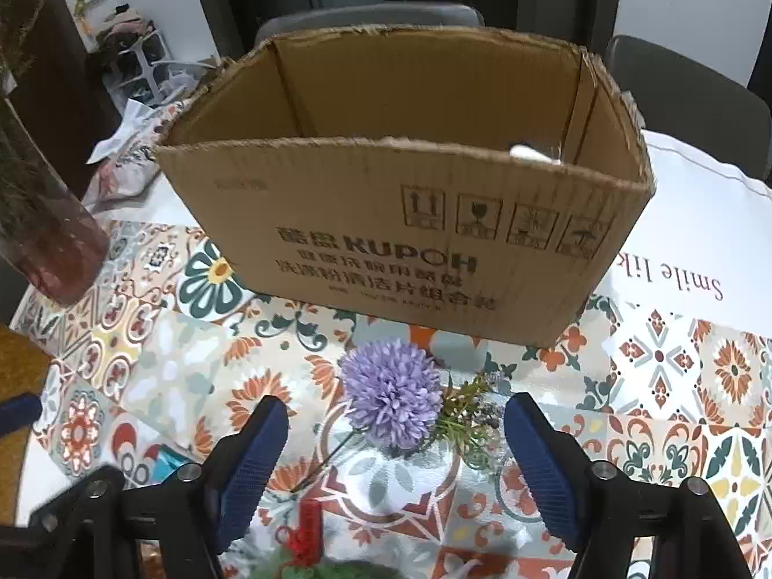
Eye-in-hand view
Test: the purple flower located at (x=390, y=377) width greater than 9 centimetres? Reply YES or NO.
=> NO
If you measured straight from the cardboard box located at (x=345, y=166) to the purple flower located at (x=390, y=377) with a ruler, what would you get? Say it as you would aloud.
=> ten centimetres
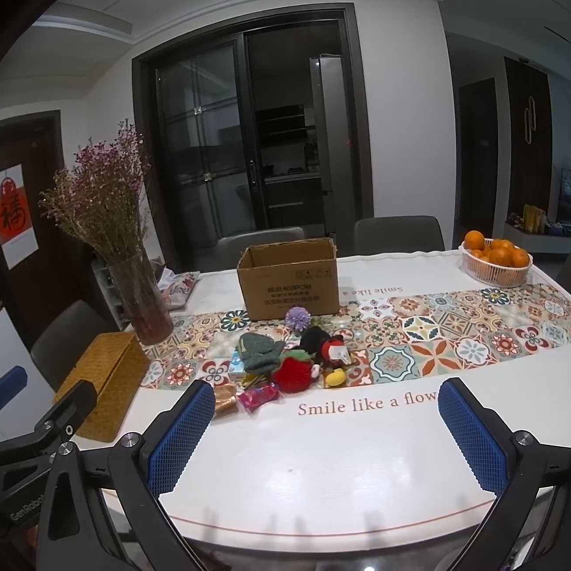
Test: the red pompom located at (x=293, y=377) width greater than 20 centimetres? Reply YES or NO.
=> NO
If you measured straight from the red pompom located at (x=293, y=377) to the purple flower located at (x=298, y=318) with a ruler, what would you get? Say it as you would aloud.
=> sixteen centimetres
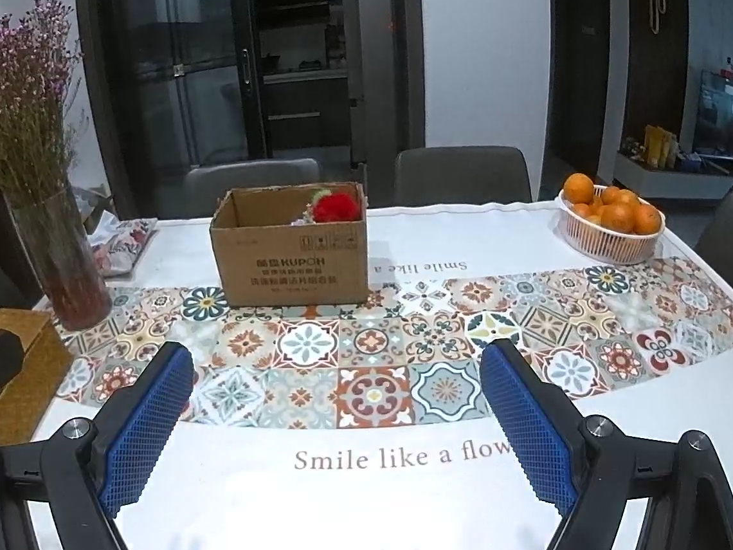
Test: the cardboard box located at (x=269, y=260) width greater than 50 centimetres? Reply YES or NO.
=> NO
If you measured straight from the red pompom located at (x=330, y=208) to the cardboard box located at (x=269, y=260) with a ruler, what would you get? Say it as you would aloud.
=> thirteen centimetres
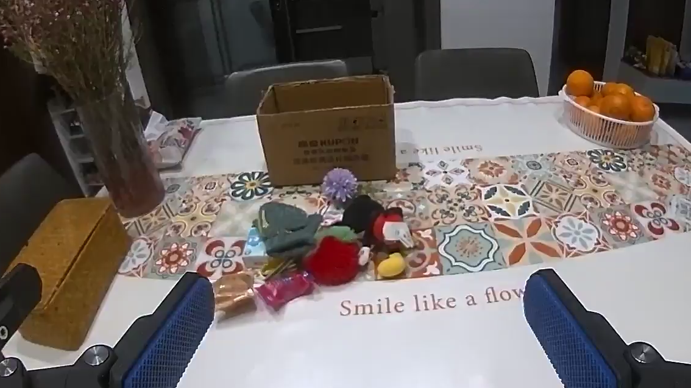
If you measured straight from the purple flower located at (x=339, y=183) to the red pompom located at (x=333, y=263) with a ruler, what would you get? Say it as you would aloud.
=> sixteen centimetres
